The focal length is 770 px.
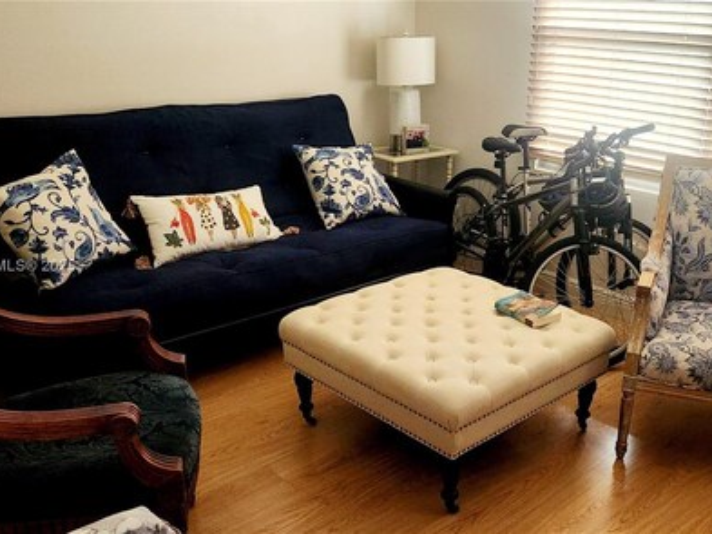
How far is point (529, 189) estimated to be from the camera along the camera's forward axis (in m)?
3.64

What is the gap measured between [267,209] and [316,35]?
101 centimetres

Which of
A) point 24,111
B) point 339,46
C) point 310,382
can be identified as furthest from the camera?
point 339,46

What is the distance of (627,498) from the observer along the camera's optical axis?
2.22m

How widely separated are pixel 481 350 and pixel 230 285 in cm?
104

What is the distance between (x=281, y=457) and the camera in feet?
8.17

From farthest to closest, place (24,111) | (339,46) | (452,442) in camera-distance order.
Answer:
(339,46)
(24,111)
(452,442)

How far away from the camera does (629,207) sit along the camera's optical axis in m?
3.05

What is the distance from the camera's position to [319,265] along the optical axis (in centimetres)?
311

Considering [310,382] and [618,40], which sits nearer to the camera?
[310,382]

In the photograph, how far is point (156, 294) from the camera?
8.96 feet

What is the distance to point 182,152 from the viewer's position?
333 cm

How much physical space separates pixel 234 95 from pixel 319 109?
405 mm

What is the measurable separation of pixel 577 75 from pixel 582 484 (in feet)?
6.64

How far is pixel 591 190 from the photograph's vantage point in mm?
3063

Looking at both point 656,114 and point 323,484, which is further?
point 656,114

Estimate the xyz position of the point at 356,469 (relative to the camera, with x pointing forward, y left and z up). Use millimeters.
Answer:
(2414, -2, -631)

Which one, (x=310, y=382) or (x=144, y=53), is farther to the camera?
(x=144, y=53)

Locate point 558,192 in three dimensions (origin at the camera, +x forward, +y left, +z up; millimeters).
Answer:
(3216, -859, 315)

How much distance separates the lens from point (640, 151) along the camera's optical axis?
3.33 meters

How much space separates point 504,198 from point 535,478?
1.53 meters

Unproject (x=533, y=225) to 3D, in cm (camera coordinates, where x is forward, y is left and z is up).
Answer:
(375, -88, 21)

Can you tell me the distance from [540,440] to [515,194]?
52.9 inches
